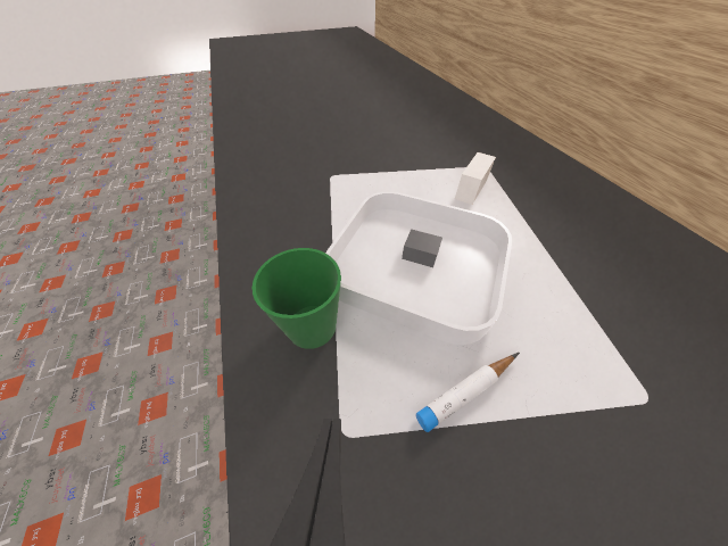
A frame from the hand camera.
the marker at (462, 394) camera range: 24.8 cm
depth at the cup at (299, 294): 30.5 cm
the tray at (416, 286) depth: 34.2 cm
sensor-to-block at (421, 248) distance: 34.8 cm
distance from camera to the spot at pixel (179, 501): 85.3 cm
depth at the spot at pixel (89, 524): 82.0 cm
